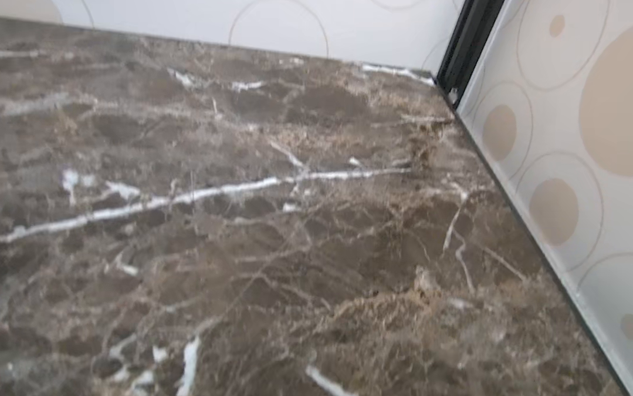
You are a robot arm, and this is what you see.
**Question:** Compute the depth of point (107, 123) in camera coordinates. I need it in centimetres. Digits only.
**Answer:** 29.2

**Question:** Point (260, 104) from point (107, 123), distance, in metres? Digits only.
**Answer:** 0.107

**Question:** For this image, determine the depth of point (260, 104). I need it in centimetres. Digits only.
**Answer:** 33.7

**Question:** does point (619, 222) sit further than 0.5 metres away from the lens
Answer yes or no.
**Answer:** No

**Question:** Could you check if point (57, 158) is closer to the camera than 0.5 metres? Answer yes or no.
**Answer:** Yes

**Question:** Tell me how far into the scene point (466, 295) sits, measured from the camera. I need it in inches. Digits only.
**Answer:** 9.2

